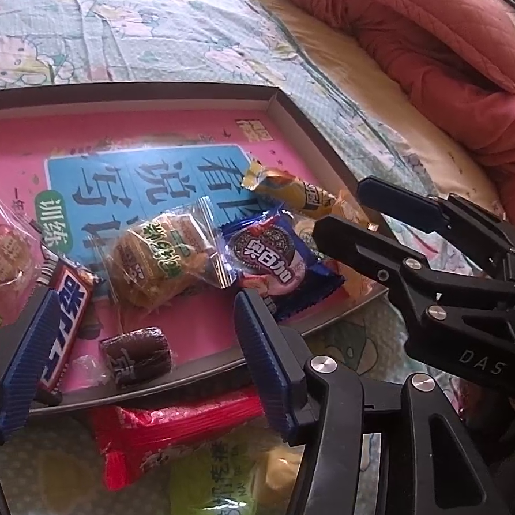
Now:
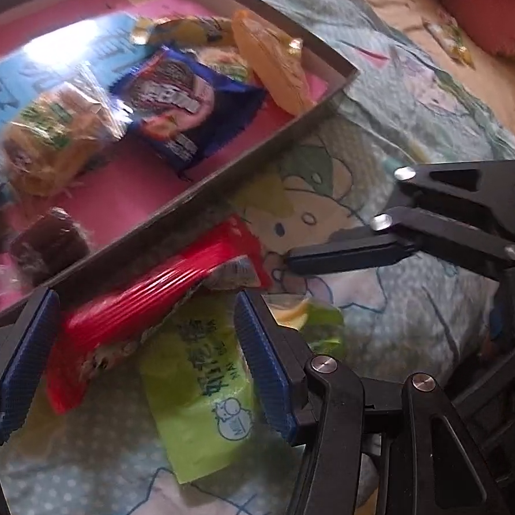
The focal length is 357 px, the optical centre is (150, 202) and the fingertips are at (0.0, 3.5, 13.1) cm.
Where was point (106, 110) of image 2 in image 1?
[218, 255]
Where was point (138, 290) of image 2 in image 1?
[207, 417]
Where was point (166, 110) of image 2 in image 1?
[263, 272]
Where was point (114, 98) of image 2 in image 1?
[223, 244]
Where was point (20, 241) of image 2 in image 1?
[119, 346]
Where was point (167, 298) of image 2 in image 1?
[226, 425]
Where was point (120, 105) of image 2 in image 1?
[228, 253]
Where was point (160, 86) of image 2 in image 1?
[264, 248]
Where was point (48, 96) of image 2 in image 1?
[170, 220]
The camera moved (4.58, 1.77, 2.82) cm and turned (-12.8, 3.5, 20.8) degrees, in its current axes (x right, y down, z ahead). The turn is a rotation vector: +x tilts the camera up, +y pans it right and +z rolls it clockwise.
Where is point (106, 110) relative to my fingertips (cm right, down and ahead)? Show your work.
In image 1: (218, 255)
Lens distortion: small
With the camera's turn undone = (218, 255) rotated by (12.8, -3.5, -20.8) degrees = (196, 153)
Disparity in x = 196 − 106 = 90 px
Pixels from centre = 196 − 150 = 46 px
Depth = (focal length × move right − pixels from centre × move ahead) ÷ disparity = (357 × 4.58 − 46 × 2.82) ÷ 90 = (1635.06 − 129.72) ÷ 90 = 1505.34 ÷ 90 = 16.7 cm
Right of the camera = (x − centre x) × depth ÷ focal length = (106 − 150) × 16.7 ÷ 357 = -2.1 cm
Down from the camera = (y − centre y) × depth ÷ focal length = (110 − 202) × 16.7 ÷ 357 = -4.3 cm
From the fingertips = (right, down, depth) − fingertips = (-2.1, -4.3, 16.7) − (0.0, 3.5, 13.1) = (-2.1, -7.8, 3.6) cm
Between the fingers? no
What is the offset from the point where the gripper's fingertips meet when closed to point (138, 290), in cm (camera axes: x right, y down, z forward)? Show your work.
In image 1: (207, 417)
Lens distortion: too large to triangulate
Depth ≈ 12.4 cm
Right of the camera = (x − centre x) × depth ÷ focal length = (138 − 150) × 12.4 ÷ 357 = -0.4 cm
Down from the camera = (y − centre y) × depth ÷ focal length = (290 − 202) × 12.4 ÷ 357 = 3.1 cm
From the fingertips = (right, down, depth) − fingertips = (-0.4, 3.1, 12.4) − (0.0, 3.5, 13.1) = (-0.4, -0.4, -0.7) cm
Between the fingers? yes
